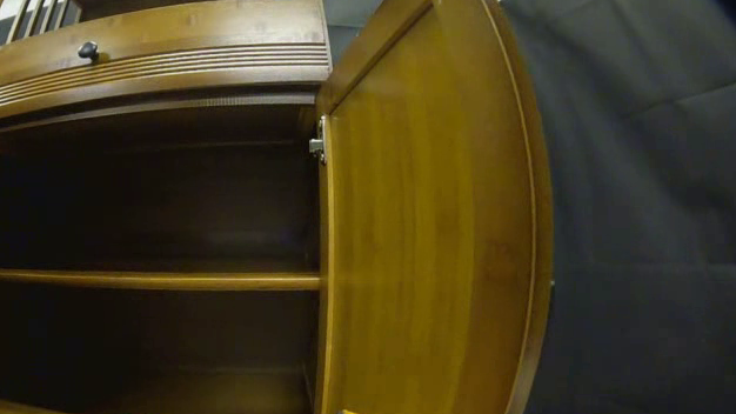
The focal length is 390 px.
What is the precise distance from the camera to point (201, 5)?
0.365 m

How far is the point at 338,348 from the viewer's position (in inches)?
12.97

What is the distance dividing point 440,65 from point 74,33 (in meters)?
0.444

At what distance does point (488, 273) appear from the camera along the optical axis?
13.4cm

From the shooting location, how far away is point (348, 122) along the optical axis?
30.4cm

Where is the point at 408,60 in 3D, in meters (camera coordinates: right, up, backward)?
(0.027, 0.088, -0.189)

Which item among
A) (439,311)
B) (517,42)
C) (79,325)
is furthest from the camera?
(79,325)

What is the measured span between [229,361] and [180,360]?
0.362ft

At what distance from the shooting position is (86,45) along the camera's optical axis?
30.2 centimetres

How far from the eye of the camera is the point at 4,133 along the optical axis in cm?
30.1

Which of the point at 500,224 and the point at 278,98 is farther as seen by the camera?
the point at 278,98

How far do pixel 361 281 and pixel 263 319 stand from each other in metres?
0.526

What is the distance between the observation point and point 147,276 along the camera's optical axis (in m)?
0.340

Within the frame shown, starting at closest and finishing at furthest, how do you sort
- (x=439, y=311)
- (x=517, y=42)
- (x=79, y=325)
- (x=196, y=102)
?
1. (x=517, y=42)
2. (x=439, y=311)
3. (x=196, y=102)
4. (x=79, y=325)

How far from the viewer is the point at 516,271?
0.120 m

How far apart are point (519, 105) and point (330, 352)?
322 millimetres

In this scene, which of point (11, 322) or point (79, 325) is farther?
point (79, 325)

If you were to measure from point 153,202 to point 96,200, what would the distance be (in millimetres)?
127

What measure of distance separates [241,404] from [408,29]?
2.135 ft

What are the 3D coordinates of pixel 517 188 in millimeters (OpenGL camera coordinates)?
(52, 8, -121)

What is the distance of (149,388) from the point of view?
1.766ft

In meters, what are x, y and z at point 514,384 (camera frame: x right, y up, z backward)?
(0.056, -0.064, -0.110)

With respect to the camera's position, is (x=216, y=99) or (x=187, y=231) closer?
(x=216, y=99)
